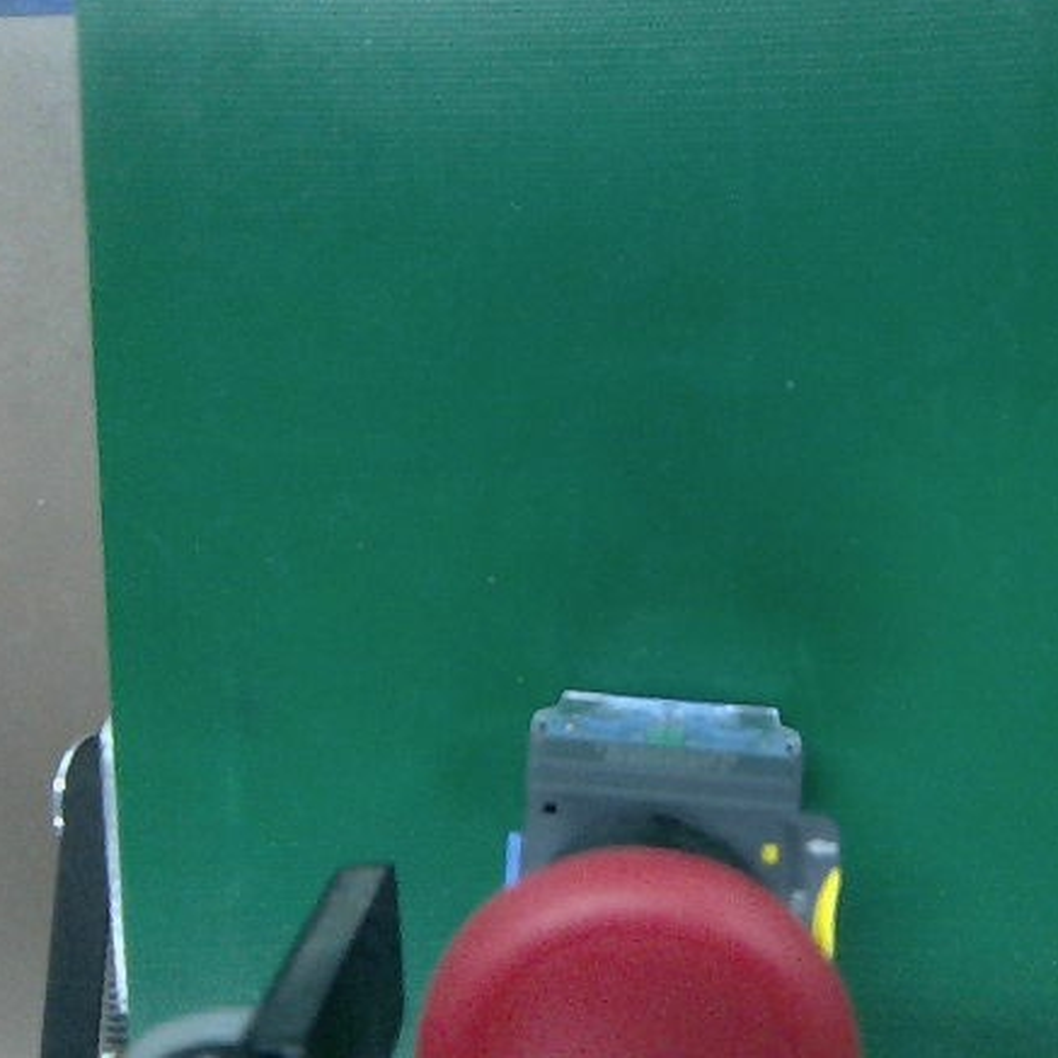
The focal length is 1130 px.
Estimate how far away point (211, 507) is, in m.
0.165
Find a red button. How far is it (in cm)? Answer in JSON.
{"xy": [628, 950], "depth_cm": 13.5}
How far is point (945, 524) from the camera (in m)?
0.161
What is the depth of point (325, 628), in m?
0.166
